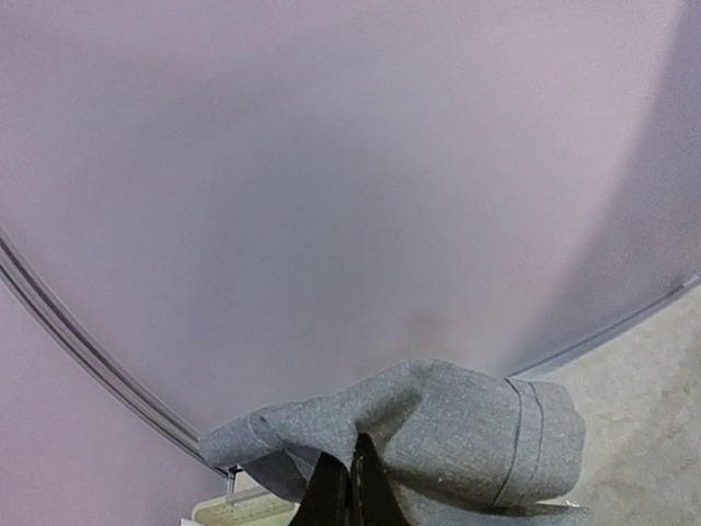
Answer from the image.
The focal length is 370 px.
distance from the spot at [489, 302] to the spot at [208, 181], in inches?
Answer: 13.7in.
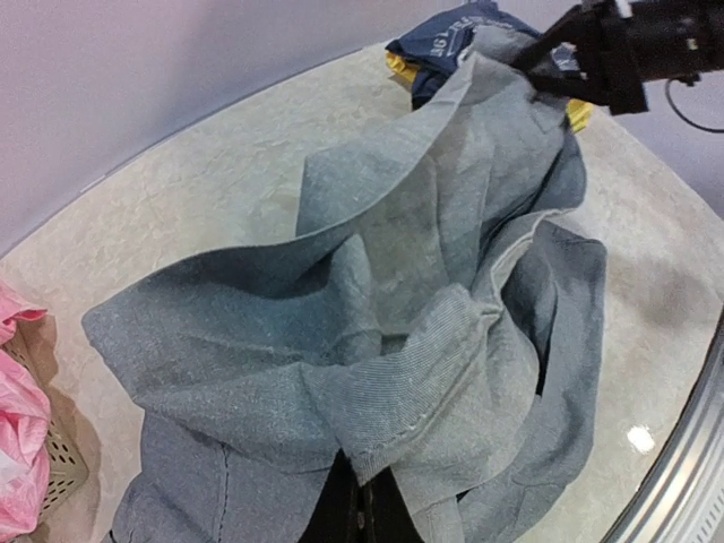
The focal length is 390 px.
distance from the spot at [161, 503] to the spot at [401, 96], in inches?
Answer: 22.3in.
